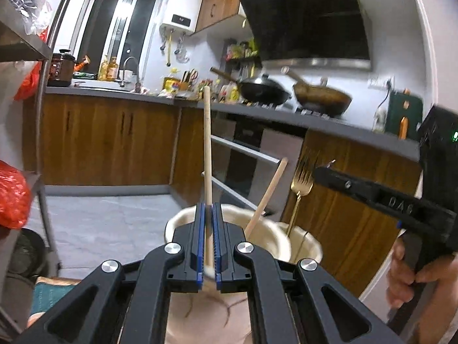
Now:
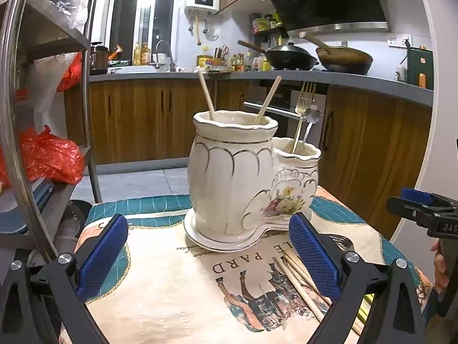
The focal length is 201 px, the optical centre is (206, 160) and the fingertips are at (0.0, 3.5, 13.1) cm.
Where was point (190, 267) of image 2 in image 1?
out of view
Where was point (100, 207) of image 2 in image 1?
[46, 291]
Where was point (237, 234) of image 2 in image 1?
out of view
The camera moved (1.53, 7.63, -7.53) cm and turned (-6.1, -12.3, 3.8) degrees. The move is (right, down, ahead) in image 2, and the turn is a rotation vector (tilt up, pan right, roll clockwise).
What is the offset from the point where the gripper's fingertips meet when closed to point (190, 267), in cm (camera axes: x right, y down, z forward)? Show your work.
Same point in image 1: out of view, so can't triangulate
Estimated depth ≈ 19.9 cm
Right of the camera ≈ -1.8 cm
Down from the camera ≈ 11.7 cm
Offset = (right, down, depth) − fingertips = (-1.8, 11.7, 19.9) − (0.0, 3.5, 13.1) = (-1.8, 8.2, 6.8) cm
Between the fingers? no
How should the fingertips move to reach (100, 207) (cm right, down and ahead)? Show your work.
Same point in image 1: (46, 291)
Lens distortion: too large to triangulate
Estimated depth ≈ 26.6 cm
Right of the camera ≈ -15.8 cm
Down from the camera ≈ 7.1 cm
Offset = (right, down, depth) − fingertips = (-15.8, 7.1, 26.6) − (0.0, 3.5, 13.1) = (-15.8, 3.6, 13.5) cm
Between the fingers? no
